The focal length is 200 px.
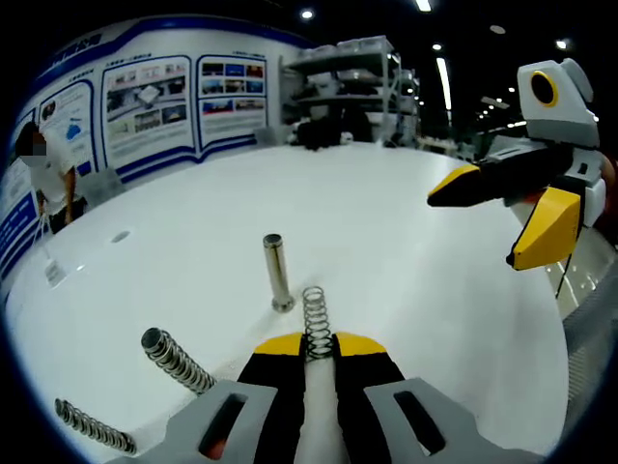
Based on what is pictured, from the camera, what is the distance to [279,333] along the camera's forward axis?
12.4cm

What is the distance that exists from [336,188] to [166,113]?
6.622 feet

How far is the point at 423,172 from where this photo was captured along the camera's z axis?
0.56 m

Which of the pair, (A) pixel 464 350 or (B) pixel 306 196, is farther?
(B) pixel 306 196

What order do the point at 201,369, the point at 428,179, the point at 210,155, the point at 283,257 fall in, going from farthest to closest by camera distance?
the point at 210,155 → the point at 428,179 → the point at 283,257 → the point at 201,369

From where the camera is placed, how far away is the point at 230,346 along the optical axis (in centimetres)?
11.3

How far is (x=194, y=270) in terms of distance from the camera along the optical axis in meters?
0.18

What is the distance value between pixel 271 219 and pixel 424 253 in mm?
195

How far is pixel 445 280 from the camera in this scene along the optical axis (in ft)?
0.52

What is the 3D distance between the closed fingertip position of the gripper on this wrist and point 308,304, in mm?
33

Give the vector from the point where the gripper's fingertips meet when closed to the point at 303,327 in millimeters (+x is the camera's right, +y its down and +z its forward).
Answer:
(-10, 3, 14)

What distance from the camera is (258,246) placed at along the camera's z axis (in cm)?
21.8

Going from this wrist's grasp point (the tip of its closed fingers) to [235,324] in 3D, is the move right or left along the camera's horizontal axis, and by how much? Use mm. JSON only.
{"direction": "left", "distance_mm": 60}

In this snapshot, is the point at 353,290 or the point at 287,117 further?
the point at 287,117

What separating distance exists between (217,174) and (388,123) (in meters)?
1.86

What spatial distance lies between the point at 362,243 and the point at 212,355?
0.586ft

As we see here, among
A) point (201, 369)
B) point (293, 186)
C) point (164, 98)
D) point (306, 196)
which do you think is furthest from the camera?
point (164, 98)

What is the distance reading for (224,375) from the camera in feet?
0.31

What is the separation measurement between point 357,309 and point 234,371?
96mm

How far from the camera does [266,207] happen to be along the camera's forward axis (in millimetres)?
311

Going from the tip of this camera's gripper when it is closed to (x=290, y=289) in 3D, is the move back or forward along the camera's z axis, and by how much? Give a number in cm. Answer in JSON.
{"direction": "forward", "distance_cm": 4.6}

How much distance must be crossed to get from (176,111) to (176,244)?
2.03 meters

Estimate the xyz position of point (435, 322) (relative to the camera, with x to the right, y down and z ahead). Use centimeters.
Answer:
(9.1, 6.4, 12.3)

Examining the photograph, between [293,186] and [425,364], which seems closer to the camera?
[425,364]

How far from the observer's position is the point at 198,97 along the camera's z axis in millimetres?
1475

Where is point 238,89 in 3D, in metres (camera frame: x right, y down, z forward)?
(-0.867, -1.681, 1.776)

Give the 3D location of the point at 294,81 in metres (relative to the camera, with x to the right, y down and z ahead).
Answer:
(-0.272, -2.225, 2.318)
